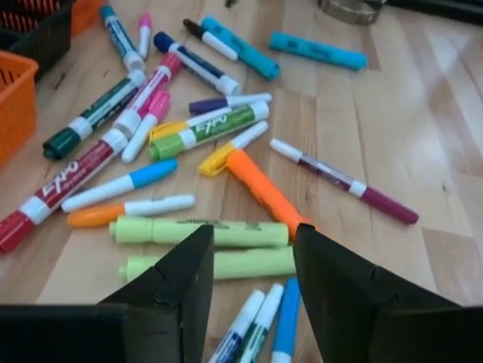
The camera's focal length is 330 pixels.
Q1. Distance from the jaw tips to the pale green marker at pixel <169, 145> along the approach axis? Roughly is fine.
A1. 6in.

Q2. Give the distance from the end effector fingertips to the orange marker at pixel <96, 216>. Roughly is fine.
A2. 6in.

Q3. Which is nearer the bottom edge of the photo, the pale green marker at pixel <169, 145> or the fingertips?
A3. The fingertips.

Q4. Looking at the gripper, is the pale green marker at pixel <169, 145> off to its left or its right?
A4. Left.

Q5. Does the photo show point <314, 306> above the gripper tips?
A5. No.

